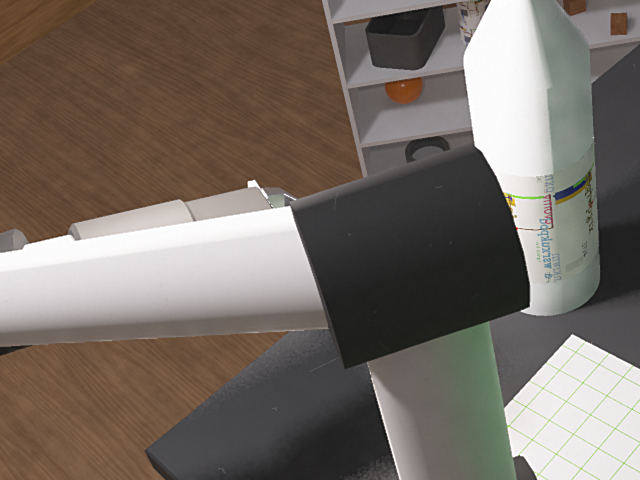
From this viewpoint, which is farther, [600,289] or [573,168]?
[600,289]

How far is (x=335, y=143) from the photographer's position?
2.65 meters

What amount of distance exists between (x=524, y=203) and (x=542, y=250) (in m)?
0.05

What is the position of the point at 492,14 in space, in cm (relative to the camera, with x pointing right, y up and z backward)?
(11.8, 15.4, -79.4)

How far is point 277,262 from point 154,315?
0.10m

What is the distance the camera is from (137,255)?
589 millimetres

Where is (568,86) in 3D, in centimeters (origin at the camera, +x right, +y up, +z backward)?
(17.1, 10.5, -79.9)

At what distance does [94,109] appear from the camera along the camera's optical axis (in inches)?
115.42

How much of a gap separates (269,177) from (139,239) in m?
2.01

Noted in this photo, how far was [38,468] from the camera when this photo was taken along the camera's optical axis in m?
2.15

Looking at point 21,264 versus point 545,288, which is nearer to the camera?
point 21,264

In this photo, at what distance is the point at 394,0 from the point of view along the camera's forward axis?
85.24 inches

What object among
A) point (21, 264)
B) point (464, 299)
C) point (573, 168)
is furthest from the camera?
point (573, 168)

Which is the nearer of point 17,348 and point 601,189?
point 17,348

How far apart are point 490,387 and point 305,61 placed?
242.6 centimetres

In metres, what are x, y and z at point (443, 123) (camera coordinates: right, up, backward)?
(0.251, 0.237, -2.366)

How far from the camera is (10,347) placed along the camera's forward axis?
0.74 metres

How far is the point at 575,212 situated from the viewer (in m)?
0.88

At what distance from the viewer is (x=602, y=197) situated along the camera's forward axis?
3.403 ft

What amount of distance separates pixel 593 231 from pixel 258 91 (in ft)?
6.55

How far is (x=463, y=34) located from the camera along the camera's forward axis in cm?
225.7

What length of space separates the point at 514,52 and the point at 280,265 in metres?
0.34

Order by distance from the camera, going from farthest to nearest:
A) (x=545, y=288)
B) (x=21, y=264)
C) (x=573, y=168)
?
1. (x=545, y=288)
2. (x=573, y=168)
3. (x=21, y=264)
